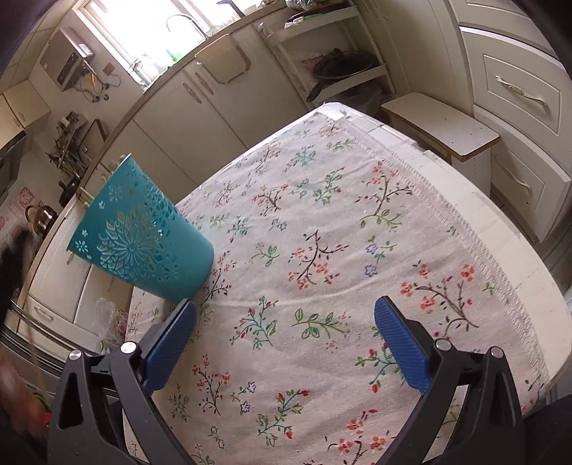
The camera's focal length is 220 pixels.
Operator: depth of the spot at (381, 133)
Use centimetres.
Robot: 23.4 centimetres.
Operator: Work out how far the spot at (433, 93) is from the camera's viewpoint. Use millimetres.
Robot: 476 millimetres.
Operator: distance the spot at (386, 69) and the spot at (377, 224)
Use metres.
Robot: 0.892 metres.
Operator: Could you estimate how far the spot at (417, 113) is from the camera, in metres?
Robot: 0.480 metres.
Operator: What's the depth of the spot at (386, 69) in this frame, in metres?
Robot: 0.631 metres.
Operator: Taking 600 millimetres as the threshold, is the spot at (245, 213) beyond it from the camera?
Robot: No.
